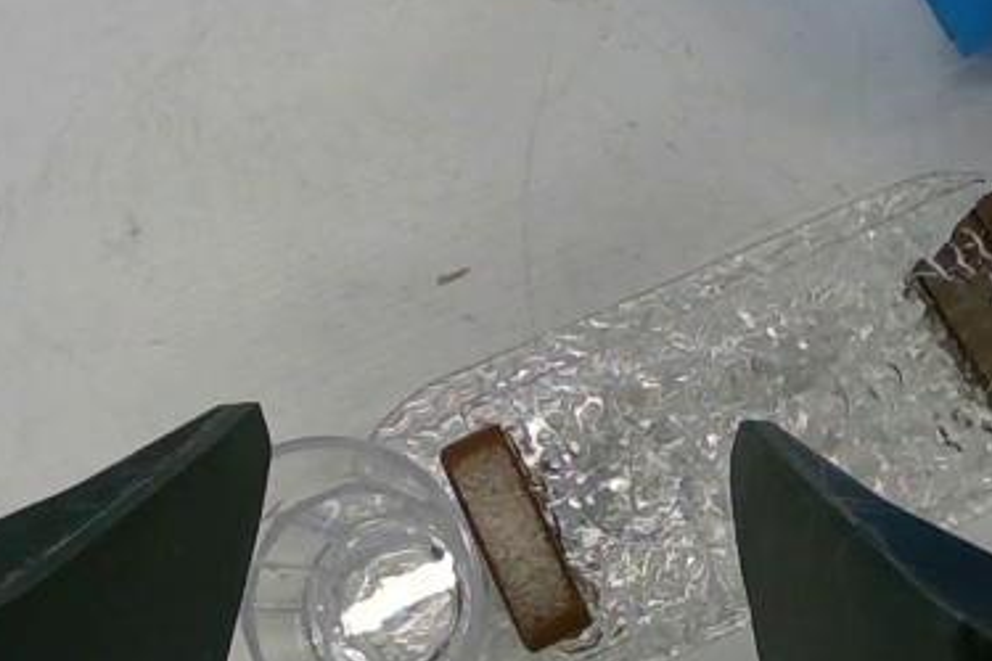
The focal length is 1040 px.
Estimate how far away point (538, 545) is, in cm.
27.1
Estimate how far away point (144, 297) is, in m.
0.385
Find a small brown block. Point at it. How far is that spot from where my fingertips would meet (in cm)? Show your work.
Where the fingertips would meet: at (493, 438), depth: about 14.9 cm
Small brown block: at (519, 545), depth: about 27.0 cm
Ahead = object depth - fingertip depth = 27.0 - 14.9 = 12.1 cm
Right of the fingertips: about 0.3 cm
Down from the fingertips: about 4.2 cm
Total distance = sqrt(ahead^2 + right^2 + down^2) = sqrt(12.1^2 + 0.3^2 + 4.2^2) = 12.8 cm
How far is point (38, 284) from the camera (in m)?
0.389
